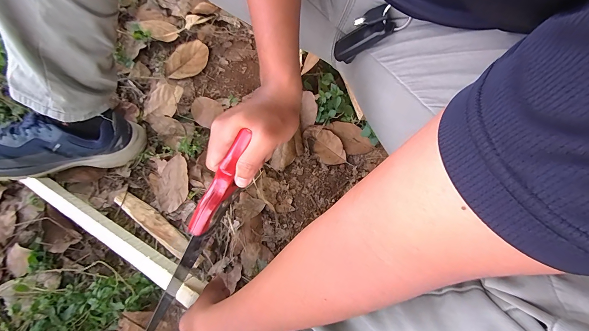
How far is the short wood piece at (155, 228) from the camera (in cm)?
54.0
